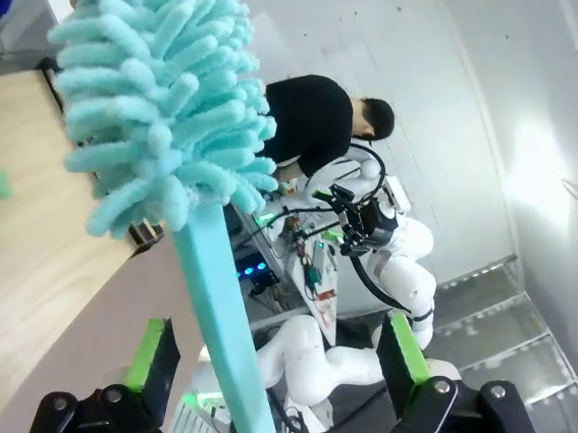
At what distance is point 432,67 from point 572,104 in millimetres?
1544

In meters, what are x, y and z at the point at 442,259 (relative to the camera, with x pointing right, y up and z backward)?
(1.670, -0.455, -3.765)

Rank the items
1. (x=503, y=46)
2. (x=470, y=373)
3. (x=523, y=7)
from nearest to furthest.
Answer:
(x=523, y=7) < (x=503, y=46) < (x=470, y=373)

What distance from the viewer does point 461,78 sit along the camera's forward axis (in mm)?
2984

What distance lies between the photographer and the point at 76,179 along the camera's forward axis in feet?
0.911

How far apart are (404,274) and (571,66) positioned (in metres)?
1.800

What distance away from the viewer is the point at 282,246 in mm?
2199

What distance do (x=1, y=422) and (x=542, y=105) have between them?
2.895m

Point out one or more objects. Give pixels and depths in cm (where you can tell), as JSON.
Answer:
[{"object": "shelves", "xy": [15, 253], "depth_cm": 19.6}, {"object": "duster", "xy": [163, 110]}]

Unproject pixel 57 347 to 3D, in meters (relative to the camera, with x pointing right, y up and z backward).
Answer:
(-0.387, -0.218, -0.507)

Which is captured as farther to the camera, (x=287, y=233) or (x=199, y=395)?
(x=287, y=233)

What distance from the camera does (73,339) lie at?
54.7 cm

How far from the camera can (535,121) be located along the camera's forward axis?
2.206 m

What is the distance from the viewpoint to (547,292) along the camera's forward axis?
2.800m

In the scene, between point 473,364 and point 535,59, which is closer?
point 535,59

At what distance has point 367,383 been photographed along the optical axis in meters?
1.020

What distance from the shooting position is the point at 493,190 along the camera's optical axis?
3372 millimetres

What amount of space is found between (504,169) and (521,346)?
1682 mm
